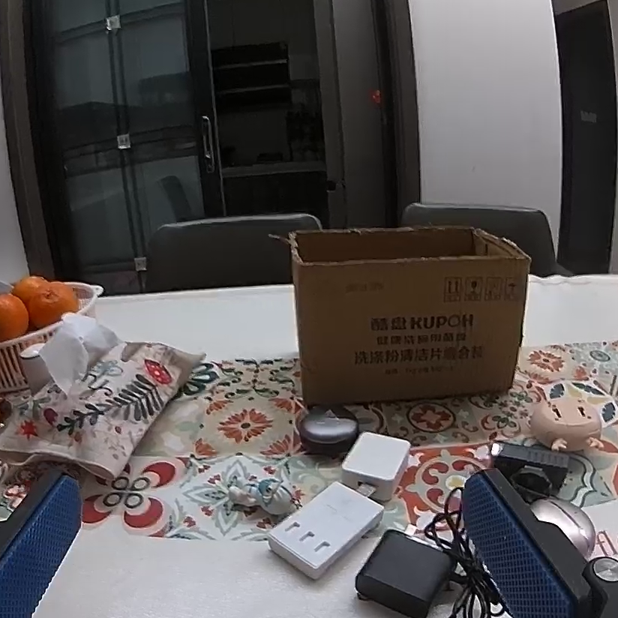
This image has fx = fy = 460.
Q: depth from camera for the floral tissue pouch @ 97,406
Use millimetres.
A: 388 millimetres
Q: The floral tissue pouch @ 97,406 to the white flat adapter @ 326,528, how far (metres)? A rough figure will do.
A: 0.22 metres
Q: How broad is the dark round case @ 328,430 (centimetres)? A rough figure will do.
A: 5 centimetres
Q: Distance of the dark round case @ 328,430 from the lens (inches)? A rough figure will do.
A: 15 inches
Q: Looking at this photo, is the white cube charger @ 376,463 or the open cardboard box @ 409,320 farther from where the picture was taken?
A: the open cardboard box
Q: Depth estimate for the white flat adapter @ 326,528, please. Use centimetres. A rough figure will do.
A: 30 centimetres
